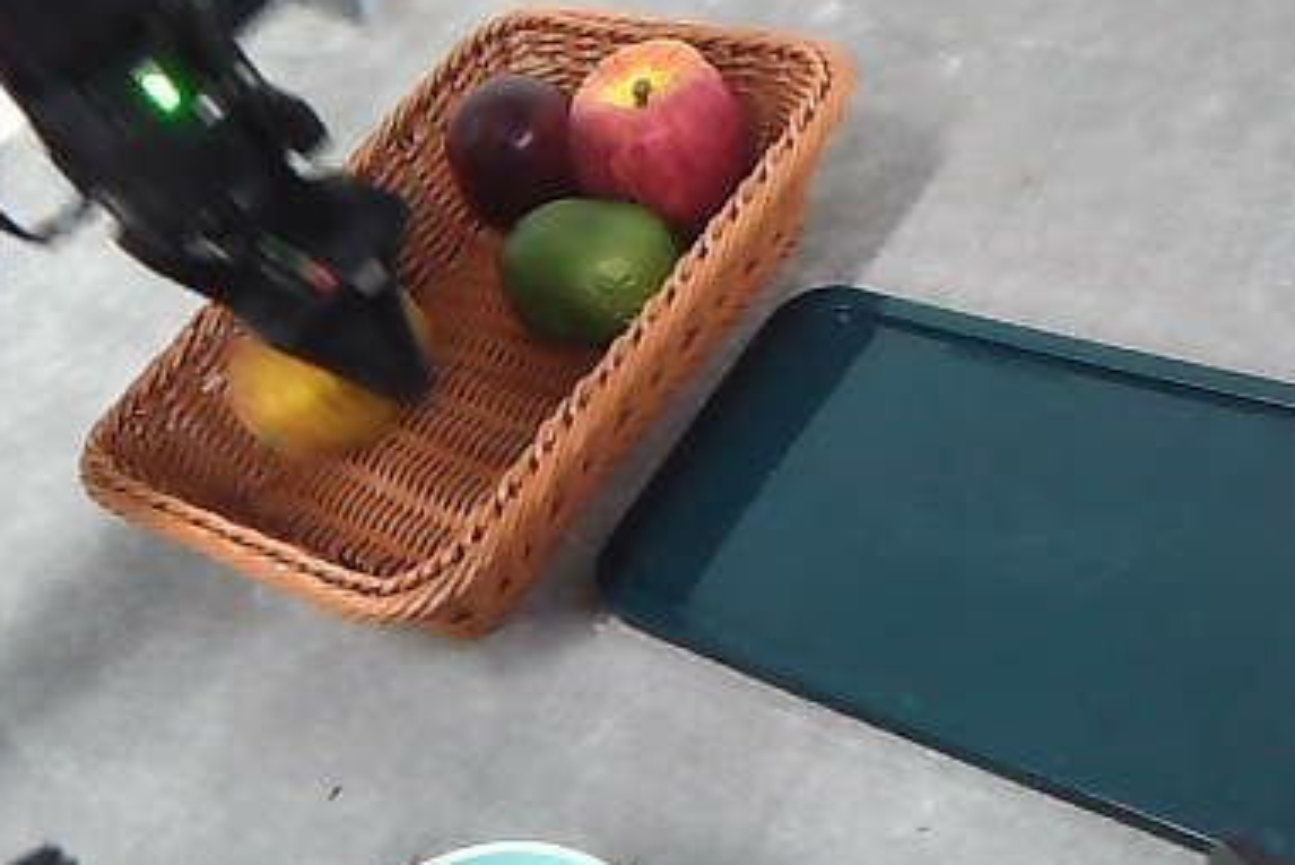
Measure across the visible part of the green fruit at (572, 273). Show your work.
Real size ~ 6.0 cm
Opposite edges: (529, 326), (631, 204)
Size in the image = sqrt((631 - 529)**2 + (326 - 204)**2) = 159 px
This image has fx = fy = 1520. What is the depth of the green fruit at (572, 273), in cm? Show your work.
Depth = focal length * real size / size in the image = 1520 * 6.0 / 159 = 57.4 cm
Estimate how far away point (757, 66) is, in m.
0.600
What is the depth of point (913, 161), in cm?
62.8
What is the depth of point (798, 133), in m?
0.558
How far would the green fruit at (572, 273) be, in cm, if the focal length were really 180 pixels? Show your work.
Depth = focal length * real size / size in the image = 180 * 6.0 / 159 = 6.8 cm
